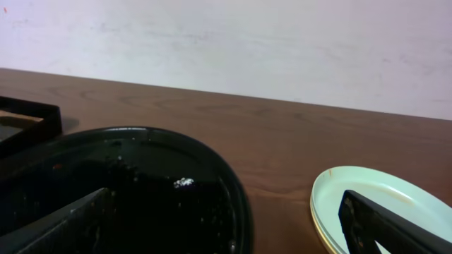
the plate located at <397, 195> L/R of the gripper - Right.
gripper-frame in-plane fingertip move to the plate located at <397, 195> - Right: 9.6in / down: 5.9in.
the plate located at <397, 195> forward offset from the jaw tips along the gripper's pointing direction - 7.1in.
